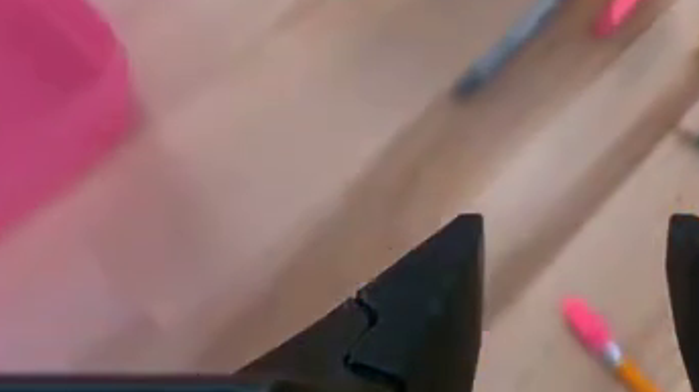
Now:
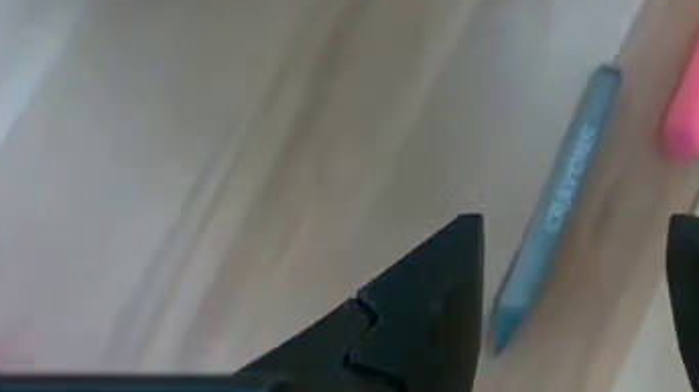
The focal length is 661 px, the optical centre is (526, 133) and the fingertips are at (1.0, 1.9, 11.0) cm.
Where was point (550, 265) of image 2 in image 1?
[507, 61]
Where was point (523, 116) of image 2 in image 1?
out of view
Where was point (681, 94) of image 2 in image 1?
[612, 5]
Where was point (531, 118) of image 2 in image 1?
out of view
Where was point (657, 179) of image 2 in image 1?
[585, 45]
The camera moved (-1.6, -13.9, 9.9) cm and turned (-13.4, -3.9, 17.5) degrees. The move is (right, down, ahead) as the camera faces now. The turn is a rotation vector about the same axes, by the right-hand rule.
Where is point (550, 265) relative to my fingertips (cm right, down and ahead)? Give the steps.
Match in image 1: (507, 61)
Lens distortion: small
Without the rotation = (507, 61) rotated by (13.4, 3.9, -17.5) degrees = (505, -97)
Shift in y = -97 - 265 = -362 px
Pixels from centre = -97 - 133 = -230 px
Depth = (focal length * move down - pixels from centre * move ahead) / shift = (661 * (-13.9) - (-230) * 9.9) / (-362) = (-9187.9 - (-2277)) / (-362) = -6910.9 / (-362) = 19.1 cm
Right of the camera = (x - centre x) * depth / focal length = (550 - 526) * 19.1 / 661 = 0.7 cm
Down from the camera = (y - centre y) * depth / focal length = (265 - 133) * 19.1 / 661 = 3.8 cm
Offset = (right, down, depth) - fingertips = (0.7, 3.8, 19.1) - (1.0, 1.9, 11.0) = (-0.3, 1.9, 8.1) cm
Between the fingers? no
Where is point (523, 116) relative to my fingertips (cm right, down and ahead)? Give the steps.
Match in image 1: out of view, so can't triangulate
Estimated depth: about 19.6 cm
Right of the camera = (x - centre x) * depth / focal length = (523 - 526) * 19.6 / 661 = -0.1 cm
Down from the camera = (y - centre y) * depth / focal length = (116 - 133) * 19.6 / 661 = -0.5 cm
Offset = (right, down, depth) - fingertips = (-0.1, -0.5, 19.6) - (1.0, 1.9, 11.0) = (-1.1, -2.4, 8.6) cm
Between the fingers? no
